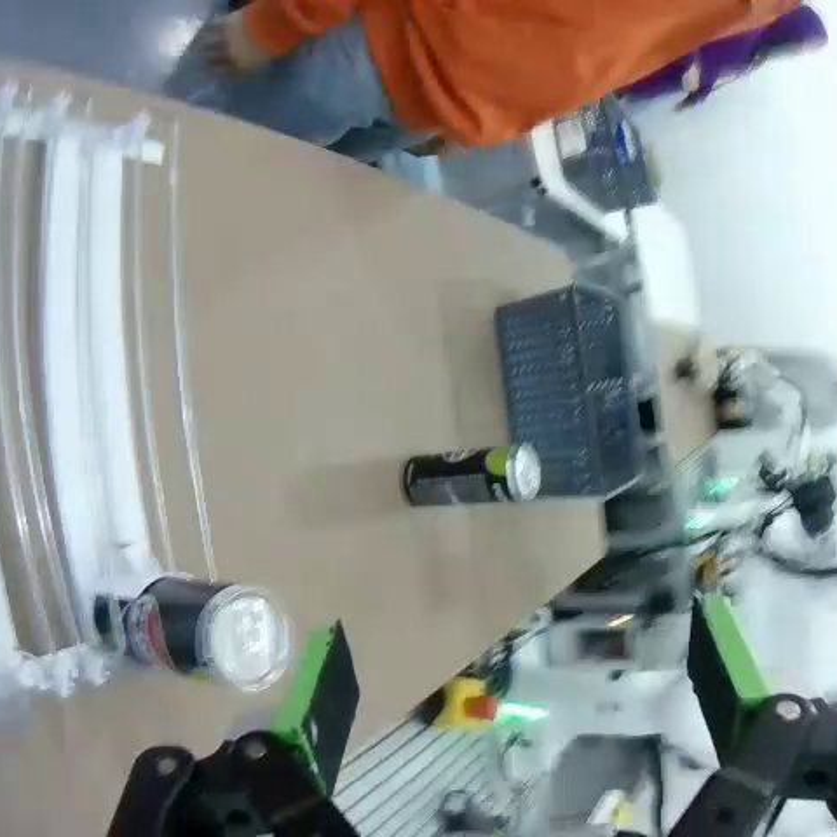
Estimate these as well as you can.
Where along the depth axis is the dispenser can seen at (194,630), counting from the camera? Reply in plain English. Somewhere near 27.8 cm.
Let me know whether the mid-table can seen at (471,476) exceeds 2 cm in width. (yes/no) yes
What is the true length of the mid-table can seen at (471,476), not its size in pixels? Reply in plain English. About 15.0 cm, I think.
